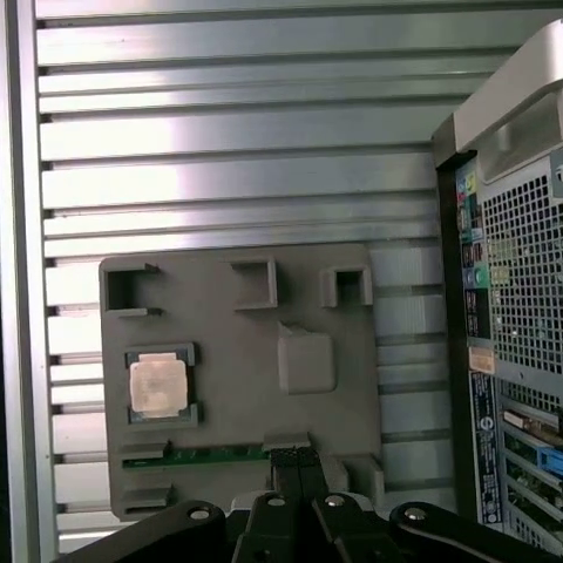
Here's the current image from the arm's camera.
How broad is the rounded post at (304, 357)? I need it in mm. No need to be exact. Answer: 28 millimetres.
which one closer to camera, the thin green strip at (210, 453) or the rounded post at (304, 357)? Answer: The rounded post.
